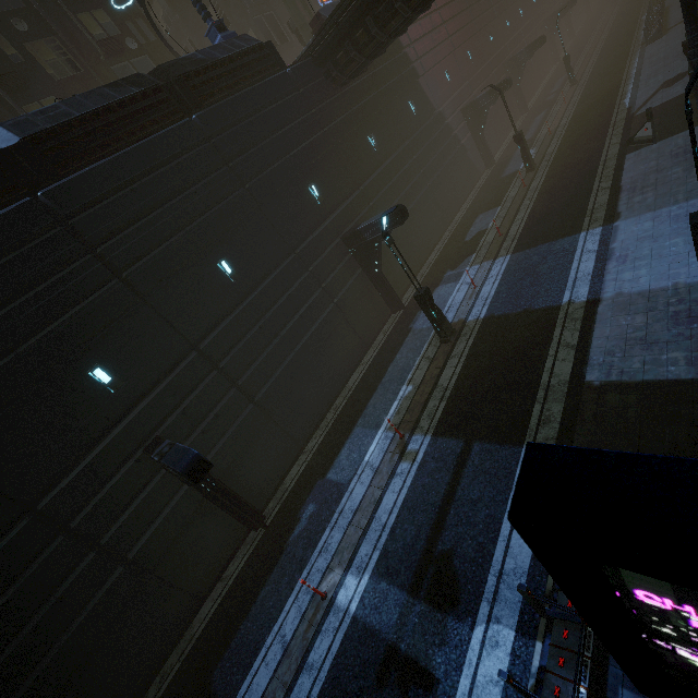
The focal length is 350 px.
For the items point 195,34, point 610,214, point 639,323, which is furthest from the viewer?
point 195,34

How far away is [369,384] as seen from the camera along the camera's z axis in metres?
15.3

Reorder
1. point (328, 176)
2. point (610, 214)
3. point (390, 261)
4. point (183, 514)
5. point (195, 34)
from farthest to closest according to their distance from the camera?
1. point (195, 34)
2. point (390, 261)
3. point (328, 176)
4. point (610, 214)
5. point (183, 514)

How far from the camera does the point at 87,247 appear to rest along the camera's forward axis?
10.5m

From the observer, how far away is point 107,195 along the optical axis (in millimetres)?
10805

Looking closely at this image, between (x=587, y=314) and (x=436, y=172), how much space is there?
1676 cm

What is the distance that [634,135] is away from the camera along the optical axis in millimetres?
16656

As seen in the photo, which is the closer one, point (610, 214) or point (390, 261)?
point (610, 214)

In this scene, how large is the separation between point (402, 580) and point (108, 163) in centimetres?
1442

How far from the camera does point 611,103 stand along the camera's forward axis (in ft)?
74.3

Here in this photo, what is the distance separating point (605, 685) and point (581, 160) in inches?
880

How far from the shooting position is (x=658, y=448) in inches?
279

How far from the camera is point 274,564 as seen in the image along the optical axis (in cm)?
1092

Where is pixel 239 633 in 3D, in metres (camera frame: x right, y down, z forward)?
(-3.09, 8.00, 9.83)

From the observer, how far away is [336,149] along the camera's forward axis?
57.8 ft

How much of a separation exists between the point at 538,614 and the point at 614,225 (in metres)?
13.5

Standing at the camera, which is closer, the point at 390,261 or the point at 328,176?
the point at 328,176

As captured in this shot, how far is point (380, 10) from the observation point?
14250mm

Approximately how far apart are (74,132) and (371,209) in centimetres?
1246

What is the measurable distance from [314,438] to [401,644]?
323 inches

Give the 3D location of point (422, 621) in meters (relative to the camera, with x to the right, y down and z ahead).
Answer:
(1.55, 5.72, 7.33)

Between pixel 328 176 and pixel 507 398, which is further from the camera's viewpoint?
pixel 328 176

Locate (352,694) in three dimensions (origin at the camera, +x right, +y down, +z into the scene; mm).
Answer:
(78, 7039, 7117)
